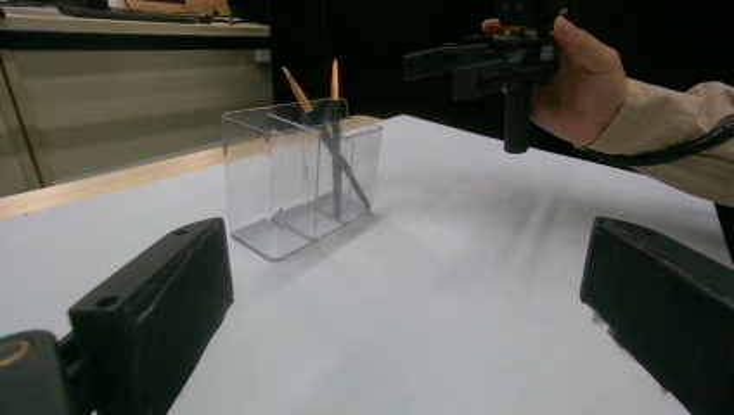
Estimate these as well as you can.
- So how far away from us is the spot at (329, 229) in this picture? (Unit: meters) Just the number.
= 0.324
- How far does the camera sit from the spot at (605, 280)? (Unit: meters) Just the number.
= 0.086
- Please identify which of the spot at (160, 153) and the spot at (354, 274) is nearest the camera.
= spot at (354, 274)
- From the camera's point of view, is the spot at (499, 334) or the spot at (265, 389) farther away?
= spot at (499, 334)
- How much distance separates the camera from the spot at (473, 158)? (Unit: meters) Just the number.
= 0.551
- Q: distance between the spot at (160, 153) and the spot at (329, 229)? (Unit: meters) Just the number.
= 1.489
